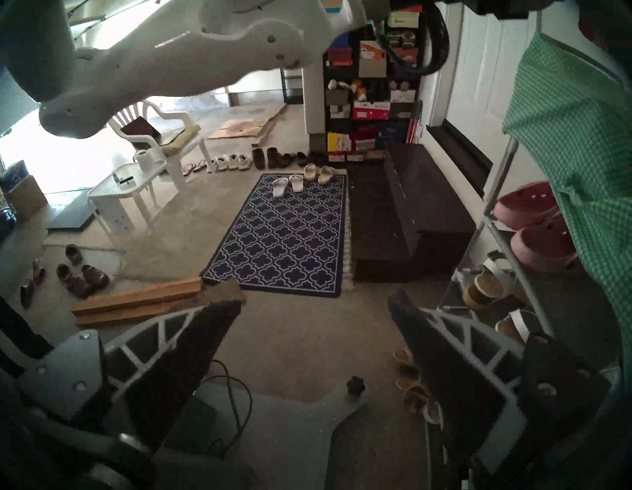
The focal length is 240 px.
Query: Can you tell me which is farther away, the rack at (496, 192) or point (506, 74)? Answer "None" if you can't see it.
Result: point (506, 74)
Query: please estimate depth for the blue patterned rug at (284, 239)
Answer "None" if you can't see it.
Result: 58.2 inches
